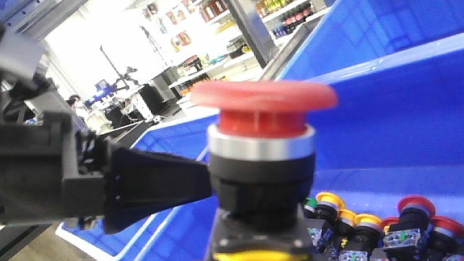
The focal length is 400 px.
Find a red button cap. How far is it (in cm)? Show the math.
Location: (264, 109)
Endpoints: (264, 81), (264, 137)
Size in pixels = 137 - 81 = 56 px
Actual size ≈ 1.3 cm
Distance = focal length · actual size / size in pixels = 400 · 1.3 / 56 = 9.3 cm
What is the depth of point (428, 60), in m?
0.39
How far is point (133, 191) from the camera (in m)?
0.24
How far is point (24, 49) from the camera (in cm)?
24.4
